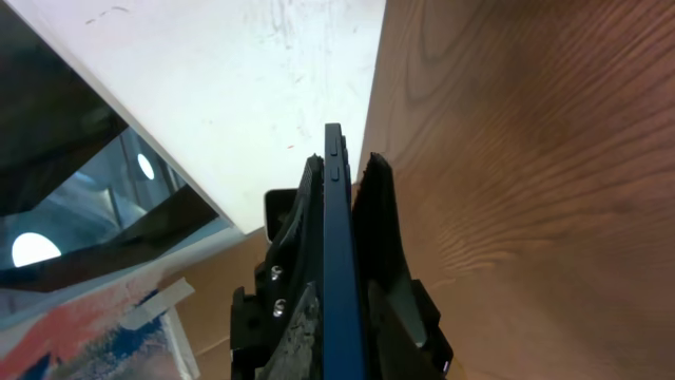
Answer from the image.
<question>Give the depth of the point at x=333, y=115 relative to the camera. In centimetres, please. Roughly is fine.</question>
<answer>Estimated at 63cm.</answer>
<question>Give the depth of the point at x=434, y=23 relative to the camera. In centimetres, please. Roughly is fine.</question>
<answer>Estimated at 38cm.</answer>
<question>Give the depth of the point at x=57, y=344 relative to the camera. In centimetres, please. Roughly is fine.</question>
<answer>Estimated at 77cm.</answer>
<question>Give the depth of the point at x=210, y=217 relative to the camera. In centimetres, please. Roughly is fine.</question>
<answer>Estimated at 88cm.</answer>
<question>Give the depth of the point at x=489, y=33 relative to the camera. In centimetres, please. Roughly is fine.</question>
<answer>Estimated at 31cm.</answer>
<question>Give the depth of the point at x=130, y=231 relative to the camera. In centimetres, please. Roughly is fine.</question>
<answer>Estimated at 77cm.</answer>
